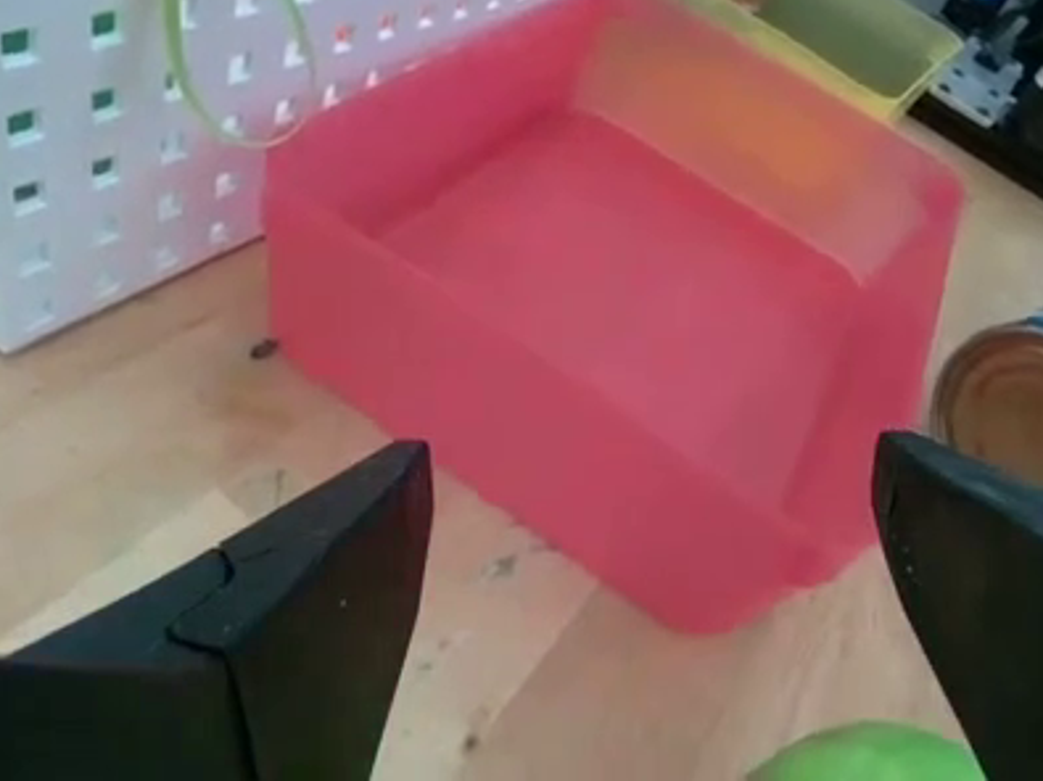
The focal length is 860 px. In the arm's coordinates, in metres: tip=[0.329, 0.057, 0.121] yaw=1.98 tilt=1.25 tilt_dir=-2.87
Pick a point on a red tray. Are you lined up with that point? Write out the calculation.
Red tray: pixel (616, 333)
Going straight down, the gripper lands: below the image
Offset right in the image ≈ 0.055 m
Offset up in the image ≈ 0.171 m
Image right, in the arm's axes = (cos(yaw), sin(yaw)) = (cos(1.98), sin(1.98)) = (-0.398, 0.917)
Image up, in the arm's axes = (-sin(yaw), cos(yaw)) = (-0.917, -0.398)
Move = offset right · image right + offset up · image up = 0.055 · (-0.398, 0.917) + 0.171 · (-0.917, -0.398) = (-0.179, -0.018) m
New position = tip + move = (0.329, 0.057) + (-0.179, -0.018) = (0.150, 0.039) m
Distance to move = √((-0.179)² + (-0.018)²) = 0.180 m
Lined up (within 0.02 m)? 0.180 ≥ 0.02, so no
